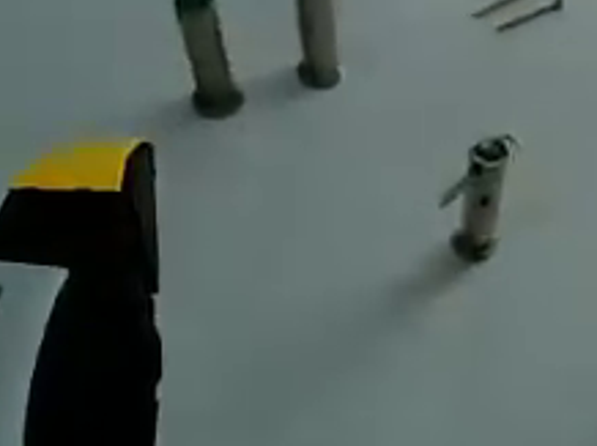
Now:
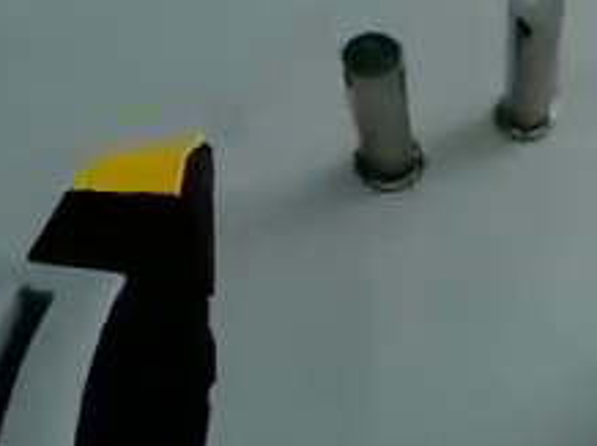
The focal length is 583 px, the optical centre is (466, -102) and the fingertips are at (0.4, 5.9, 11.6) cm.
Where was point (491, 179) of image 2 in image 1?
[291, 114]
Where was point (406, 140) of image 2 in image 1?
[226, 78]
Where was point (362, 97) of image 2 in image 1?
[192, 43]
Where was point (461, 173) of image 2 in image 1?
[270, 109]
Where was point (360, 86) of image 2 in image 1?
[188, 29]
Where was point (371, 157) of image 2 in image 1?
[204, 95]
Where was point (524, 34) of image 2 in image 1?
out of view
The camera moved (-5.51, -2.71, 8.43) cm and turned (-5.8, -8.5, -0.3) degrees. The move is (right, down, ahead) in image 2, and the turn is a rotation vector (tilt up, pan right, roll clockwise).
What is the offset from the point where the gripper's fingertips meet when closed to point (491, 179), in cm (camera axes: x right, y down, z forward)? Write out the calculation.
Match in image 1: (291, 114)
Lens distortion: significant, but it mostly cancels in the depth
With the camera's turn undone = (291, 114) rotated by (5.8, 8.5, 0.3) degrees = (385, 43)
Shift in y = 43 − 179 = -136 px
Pixels from centre = 43 − (-102) = 145 px
Depth = (focal length × move down − pixels from centre × move ahead) ÷ shift = (583 × (-2.71) − 145 × 8.43) ÷ (-136) = (-1579.93 − 1222.35) ÷ (-136) = -2802.28 ÷ (-136) = 20.6 cm
Right of the camera ≈ 1.0 cm
Down from the camera ≈ 10.8 cm
From the fingertips = (right, down, depth) − fingertips = (1.0, 10.8, 20.6) − (0.4, 5.9, 11.6) = (0.6, 4.9, 9.0) cm
Is that point where the fingertips would close? no
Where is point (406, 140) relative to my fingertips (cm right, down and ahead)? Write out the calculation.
Match in image 1: (226, 78)
Lens distortion: significant, but it mostly cancels in the depth
With the camera's turn undone = (226, 78) rotated by (5.8, 8.5, 0.3) degrees = (326, 7)
Shift in y = 7 − 140 = -133 px
Pixels from centre = 7 − (-102) = 109 px
Depth = (focal length × move down − pixels from centre × move ahead) ÷ shift = (583 × (-2.71) − 109 × 8.43) ÷ (-133) = (-1579.93 − 918.87) ÷ (-133) = -2498.8 ÷ (-133) = 18.8 cm
Right of the camera ≈ -2.1 cm
Down from the camera ≈ 8.4 cm
From the fingertips = (right, down, depth) − fingertips = (-2.1, 8.4, 18.8) − (0.4, 5.9, 11.6) = (-2.5, 2.5, 7.2) cm
Is that point where the fingertips would close? no
